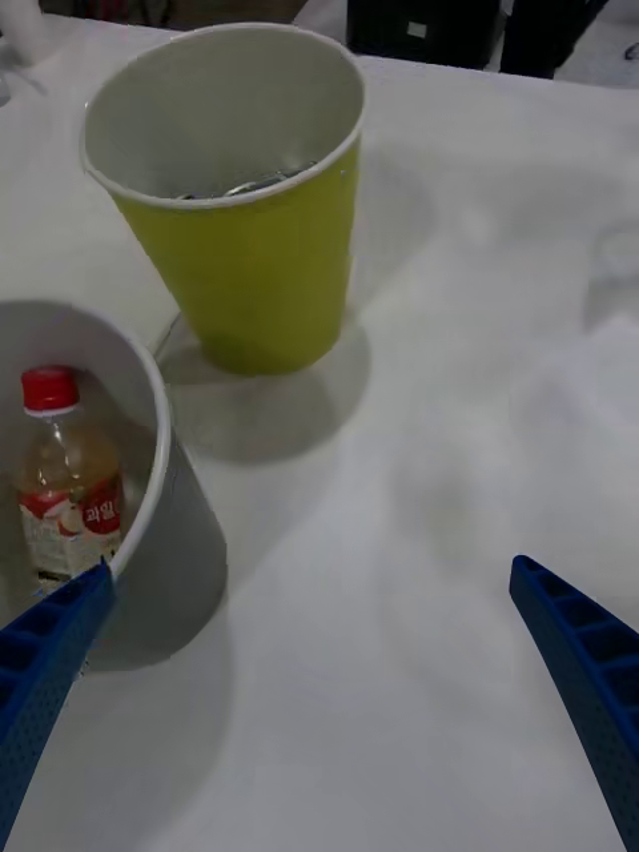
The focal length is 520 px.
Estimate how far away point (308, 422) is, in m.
0.49
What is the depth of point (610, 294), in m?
0.54
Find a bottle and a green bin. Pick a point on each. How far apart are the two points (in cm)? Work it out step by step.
Bottle: pixel (64, 479), depth ≈ 33.8 cm
Green bin: pixel (248, 254), depth ≈ 36.4 cm
Offset across the image ≈ 19.3 cm
Depth offset = 36.4 - 33.8 = 2.6 cm
Distance = √(offset across the image² + depth offset²) = √(19.3² + 2.6²) = 19.5 cm
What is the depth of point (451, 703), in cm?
38.1
